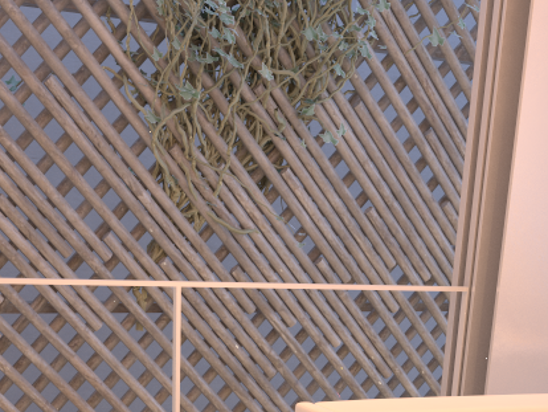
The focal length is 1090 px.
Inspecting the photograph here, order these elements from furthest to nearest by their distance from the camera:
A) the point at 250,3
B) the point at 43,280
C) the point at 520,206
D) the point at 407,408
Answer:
1. the point at 250,3
2. the point at 520,206
3. the point at 43,280
4. the point at 407,408

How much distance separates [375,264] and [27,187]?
1181 millimetres

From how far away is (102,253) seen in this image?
3.34 meters

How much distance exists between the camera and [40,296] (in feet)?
10.9

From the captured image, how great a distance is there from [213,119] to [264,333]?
5.77 ft

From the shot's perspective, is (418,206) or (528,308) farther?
(418,206)

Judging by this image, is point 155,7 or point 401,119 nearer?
point 155,7

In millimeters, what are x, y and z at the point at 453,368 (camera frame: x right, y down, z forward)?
(349, 295, 2176)

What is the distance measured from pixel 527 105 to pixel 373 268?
5.97ft

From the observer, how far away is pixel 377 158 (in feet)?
12.5

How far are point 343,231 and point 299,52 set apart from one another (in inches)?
20.4

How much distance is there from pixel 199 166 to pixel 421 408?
6.52ft

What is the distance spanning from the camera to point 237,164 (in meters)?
3.55

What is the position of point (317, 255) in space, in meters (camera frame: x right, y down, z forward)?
(0.14, 0.15, 3.77)

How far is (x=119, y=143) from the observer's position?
337cm

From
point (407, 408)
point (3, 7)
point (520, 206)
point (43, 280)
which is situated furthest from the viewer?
point (3, 7)

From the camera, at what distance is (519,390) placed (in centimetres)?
207

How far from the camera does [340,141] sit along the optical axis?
3.72m

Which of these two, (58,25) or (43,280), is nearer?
(43,280)

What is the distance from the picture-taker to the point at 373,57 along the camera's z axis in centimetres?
377

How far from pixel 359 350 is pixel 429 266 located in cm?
38

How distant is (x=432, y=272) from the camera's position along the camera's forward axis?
3.93 m

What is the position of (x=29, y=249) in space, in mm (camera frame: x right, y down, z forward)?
(-677, 117, 3233)
